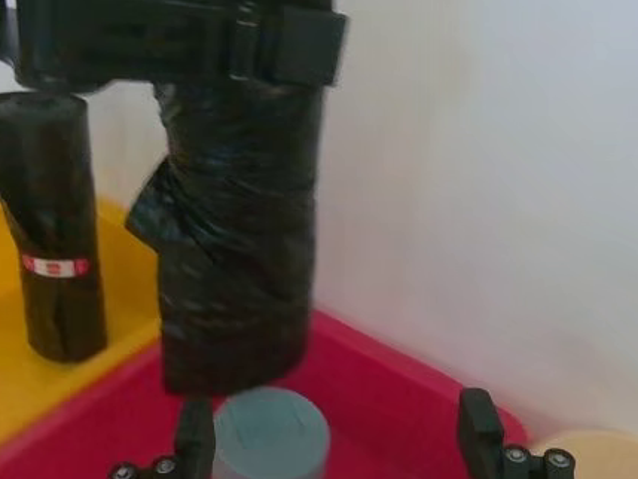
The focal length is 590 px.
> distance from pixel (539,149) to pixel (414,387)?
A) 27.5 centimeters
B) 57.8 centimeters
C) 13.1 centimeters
C
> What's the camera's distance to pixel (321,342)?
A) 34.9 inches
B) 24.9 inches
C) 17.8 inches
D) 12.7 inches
D
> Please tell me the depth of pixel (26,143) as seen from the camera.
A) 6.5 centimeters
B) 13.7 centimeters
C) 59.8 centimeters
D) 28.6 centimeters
D
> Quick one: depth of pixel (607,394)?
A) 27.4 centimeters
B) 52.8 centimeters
A
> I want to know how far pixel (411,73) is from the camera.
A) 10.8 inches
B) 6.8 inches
A
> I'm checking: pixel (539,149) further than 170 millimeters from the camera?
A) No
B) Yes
B
